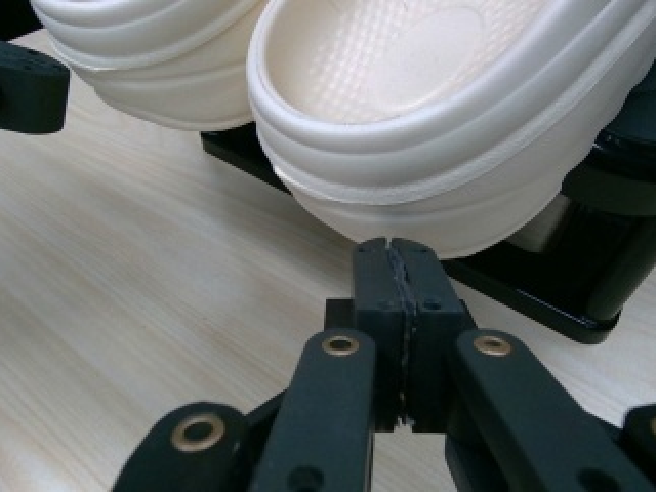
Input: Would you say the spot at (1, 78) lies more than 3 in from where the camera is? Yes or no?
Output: yes
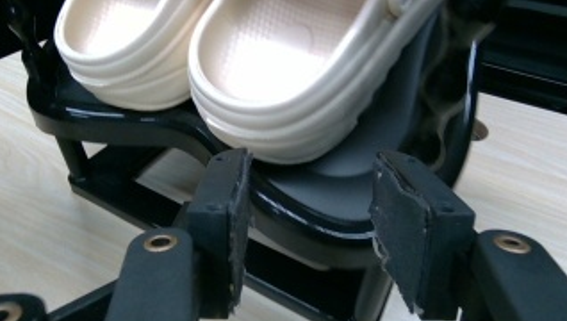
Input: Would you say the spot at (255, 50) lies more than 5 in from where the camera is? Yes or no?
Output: yes
